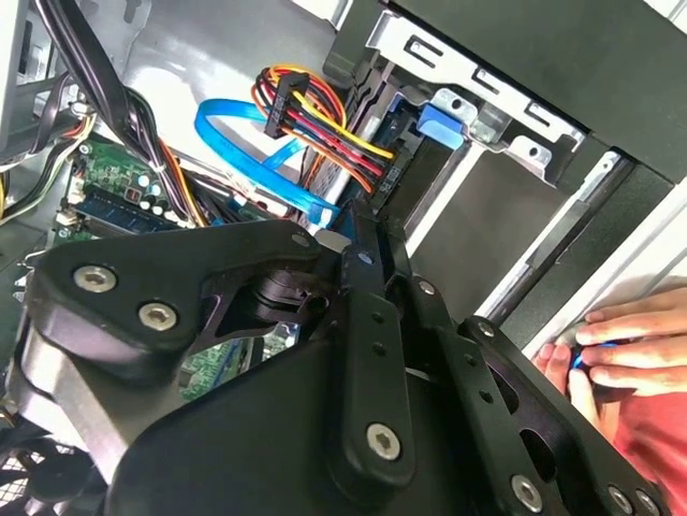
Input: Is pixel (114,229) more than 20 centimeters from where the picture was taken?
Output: yes
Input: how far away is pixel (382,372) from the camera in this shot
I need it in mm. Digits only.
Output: 76
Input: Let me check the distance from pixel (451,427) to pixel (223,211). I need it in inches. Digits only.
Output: 8.4
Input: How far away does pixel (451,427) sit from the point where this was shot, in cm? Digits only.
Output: 8.0
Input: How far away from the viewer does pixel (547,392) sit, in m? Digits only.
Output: 0.101
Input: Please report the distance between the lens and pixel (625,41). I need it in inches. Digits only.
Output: 5.1
